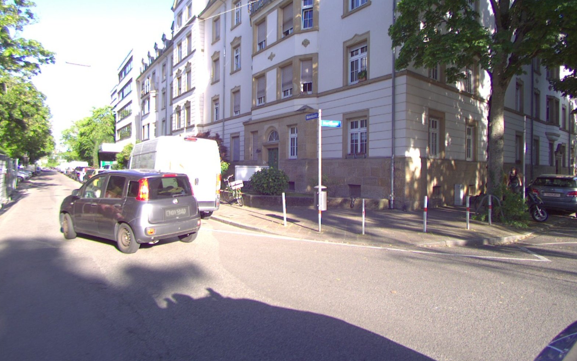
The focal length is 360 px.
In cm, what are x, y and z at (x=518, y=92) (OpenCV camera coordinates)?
(1405, -519, 2302)

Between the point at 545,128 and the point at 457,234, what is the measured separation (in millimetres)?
23547

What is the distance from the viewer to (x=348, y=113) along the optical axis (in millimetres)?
16253

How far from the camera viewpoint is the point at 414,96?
14.1 m

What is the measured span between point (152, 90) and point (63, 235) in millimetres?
38244

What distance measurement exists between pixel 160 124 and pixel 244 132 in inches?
908

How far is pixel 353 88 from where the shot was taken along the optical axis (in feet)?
52.4

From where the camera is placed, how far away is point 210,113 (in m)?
29.3

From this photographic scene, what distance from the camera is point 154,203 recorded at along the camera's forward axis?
6466 millimetres

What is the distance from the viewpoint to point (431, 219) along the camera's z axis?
1144 cm

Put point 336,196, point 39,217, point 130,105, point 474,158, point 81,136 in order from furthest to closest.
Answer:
1. point 81,136
2. point 130,105
3. point 474,158
4. point 336,196
5. point 39,217

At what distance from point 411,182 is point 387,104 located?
3.08m

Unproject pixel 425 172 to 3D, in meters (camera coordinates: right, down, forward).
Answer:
(5.36, -0.30, 14.73)

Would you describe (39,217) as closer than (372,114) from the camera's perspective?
Yes

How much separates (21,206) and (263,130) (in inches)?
481

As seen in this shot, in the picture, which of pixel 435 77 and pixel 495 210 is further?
pixel 435 77

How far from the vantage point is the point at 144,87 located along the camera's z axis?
45.0 metres

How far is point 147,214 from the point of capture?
20.9ft

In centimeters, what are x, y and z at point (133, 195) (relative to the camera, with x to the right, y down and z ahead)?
(-287, 26, 656)

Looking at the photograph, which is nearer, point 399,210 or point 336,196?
point 399,210

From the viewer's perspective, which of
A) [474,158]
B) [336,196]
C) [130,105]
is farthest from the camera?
[130,105]

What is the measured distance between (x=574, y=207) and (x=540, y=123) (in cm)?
1413

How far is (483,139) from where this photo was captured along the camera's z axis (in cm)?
1905
